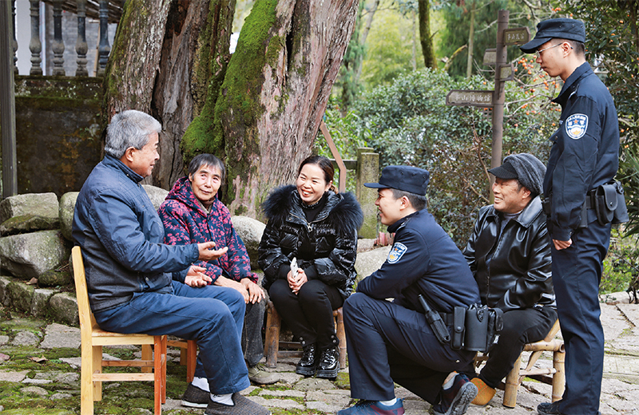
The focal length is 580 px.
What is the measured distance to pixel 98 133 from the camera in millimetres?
6902

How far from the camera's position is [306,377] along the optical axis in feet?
13.4

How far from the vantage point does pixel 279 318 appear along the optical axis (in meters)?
4.25

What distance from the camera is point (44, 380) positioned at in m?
3.68

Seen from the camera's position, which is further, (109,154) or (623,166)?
(623,166)

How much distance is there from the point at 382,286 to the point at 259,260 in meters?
1.32

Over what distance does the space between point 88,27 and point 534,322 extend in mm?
14314

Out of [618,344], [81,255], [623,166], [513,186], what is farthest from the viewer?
[623,166]

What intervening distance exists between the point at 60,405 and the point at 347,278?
202 centimetres

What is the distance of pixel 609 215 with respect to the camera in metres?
3.19

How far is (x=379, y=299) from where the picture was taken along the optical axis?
339cm

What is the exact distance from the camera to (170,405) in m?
3.42

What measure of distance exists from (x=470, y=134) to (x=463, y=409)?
8448 millimetres

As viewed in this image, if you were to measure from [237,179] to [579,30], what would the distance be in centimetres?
329

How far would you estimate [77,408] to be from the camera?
3.27m

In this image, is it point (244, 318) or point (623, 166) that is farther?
point (623, 166)

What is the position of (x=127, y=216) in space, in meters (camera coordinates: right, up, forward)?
(-1.01, -0.05, 3.04)

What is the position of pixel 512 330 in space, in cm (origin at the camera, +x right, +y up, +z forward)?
(113, -72, 340)

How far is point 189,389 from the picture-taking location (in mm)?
3422

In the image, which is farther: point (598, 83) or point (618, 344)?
point (618, 344)

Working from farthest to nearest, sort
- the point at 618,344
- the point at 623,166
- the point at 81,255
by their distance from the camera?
the point at 623,166 → the point at 618,344 → the point at 81,255

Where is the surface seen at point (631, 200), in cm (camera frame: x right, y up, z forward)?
(348, 8, 646)

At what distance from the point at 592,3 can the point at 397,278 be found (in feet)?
17.6
